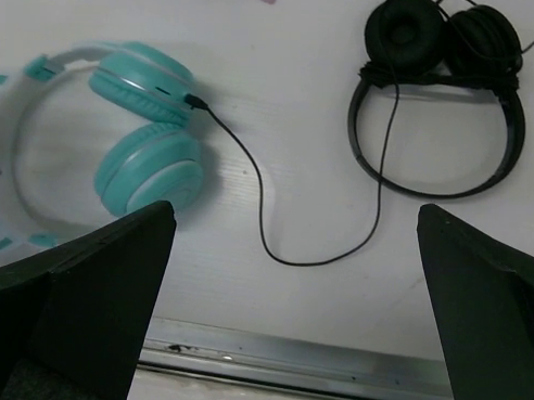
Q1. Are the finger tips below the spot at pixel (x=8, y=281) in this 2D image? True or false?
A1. False

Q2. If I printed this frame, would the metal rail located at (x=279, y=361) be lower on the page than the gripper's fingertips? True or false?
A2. True

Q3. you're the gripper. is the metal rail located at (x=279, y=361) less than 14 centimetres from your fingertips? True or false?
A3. False

